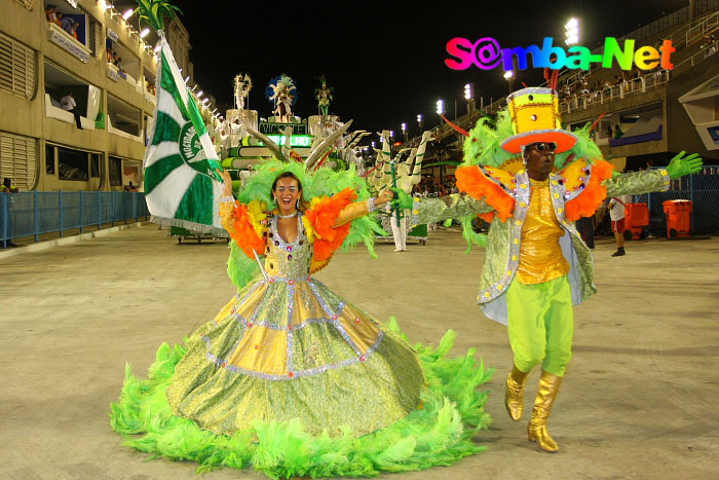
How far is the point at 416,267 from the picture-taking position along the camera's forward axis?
1403 centimetres

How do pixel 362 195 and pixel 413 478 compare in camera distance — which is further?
pixel 362 195

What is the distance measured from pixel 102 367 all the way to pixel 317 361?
9.30ft

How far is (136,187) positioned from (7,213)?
75.1 feet

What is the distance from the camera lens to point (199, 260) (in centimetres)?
1573

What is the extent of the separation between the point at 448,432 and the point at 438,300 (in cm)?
580

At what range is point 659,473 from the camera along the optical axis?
12.2ft

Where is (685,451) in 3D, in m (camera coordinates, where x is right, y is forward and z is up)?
(1.86, 4.03, -1.21)

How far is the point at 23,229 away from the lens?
18500mm

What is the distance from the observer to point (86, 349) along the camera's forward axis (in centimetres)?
684

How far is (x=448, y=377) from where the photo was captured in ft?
17.3

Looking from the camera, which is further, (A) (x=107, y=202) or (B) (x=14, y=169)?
(A) (x=107, y=202)

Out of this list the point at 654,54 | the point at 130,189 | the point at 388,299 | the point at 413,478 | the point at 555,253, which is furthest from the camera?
the point at 130,189

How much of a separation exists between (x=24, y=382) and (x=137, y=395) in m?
1.41

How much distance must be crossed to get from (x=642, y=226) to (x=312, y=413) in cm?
1831

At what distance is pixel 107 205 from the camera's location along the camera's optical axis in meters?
28.3

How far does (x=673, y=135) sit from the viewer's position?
31078 mm

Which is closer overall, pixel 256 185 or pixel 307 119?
pixel 256 185

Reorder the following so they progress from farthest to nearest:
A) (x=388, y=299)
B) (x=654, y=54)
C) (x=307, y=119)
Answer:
1. (x=654, y=54)
2. (x=307, y=119)
3. (x=388, y=299)

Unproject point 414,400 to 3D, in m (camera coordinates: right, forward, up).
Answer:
(0.34, 4.34, -0.99)

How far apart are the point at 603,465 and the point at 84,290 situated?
30.4 ft

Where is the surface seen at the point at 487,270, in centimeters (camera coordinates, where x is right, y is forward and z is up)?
(83, 459, -20)

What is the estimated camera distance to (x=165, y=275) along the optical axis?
507 inches
